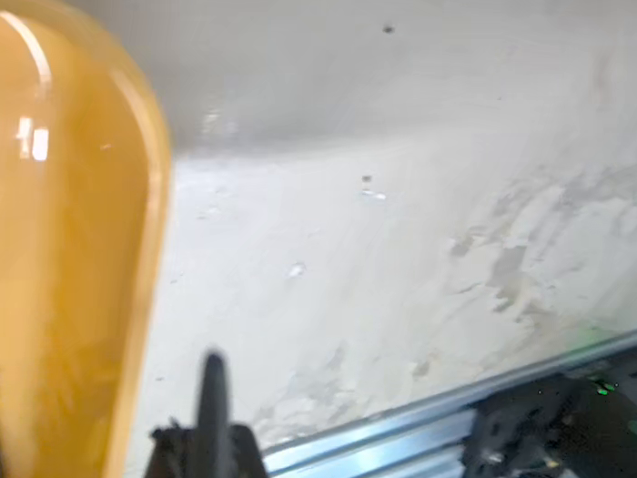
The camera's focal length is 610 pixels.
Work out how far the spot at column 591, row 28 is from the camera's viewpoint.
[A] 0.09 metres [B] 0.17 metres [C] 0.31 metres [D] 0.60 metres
C
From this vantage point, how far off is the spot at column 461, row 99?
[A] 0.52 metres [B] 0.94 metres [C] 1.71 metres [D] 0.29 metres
D
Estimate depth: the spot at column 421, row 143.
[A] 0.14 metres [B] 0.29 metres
B
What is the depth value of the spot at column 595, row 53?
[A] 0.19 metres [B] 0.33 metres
B
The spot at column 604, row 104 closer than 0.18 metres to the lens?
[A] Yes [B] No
B
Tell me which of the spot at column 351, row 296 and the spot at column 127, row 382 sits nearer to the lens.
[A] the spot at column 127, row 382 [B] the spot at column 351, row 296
A
